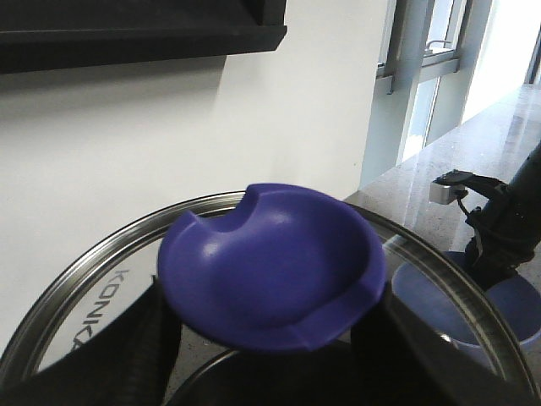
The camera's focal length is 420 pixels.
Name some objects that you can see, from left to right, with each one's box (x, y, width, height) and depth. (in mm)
1. black range hood: [0, 0, 287, 74], 227 mm
2. round induction cooker: [0, 191, 537, 214], 162 mm
3. blue bowl: [158, 184, 227, 168], 111 mm
4. blue bowl: [391, 251, 150, 115], 472 mm

